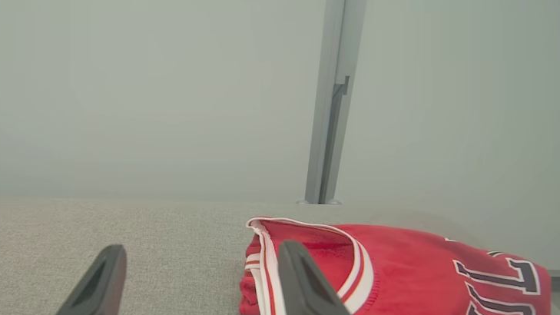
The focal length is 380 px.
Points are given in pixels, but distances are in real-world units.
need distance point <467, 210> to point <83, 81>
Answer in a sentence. A string stretched from point <467, 210> to point <83, 81> would measure 89.3 centimetres.
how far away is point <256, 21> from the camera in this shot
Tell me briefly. The depth of point <256, 21> is 75.8 centimetres.
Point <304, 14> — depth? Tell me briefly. Looking through the camera, point <304, 14> is about 75.9 centimetres away.
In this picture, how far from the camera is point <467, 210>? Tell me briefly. The depth of point <467, 210> is 95.5 centimetres.
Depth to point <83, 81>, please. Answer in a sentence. The estimated depth of point <83, 81> from the camera is 74.9 centimetres.
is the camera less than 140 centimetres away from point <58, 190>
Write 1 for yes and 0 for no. 1
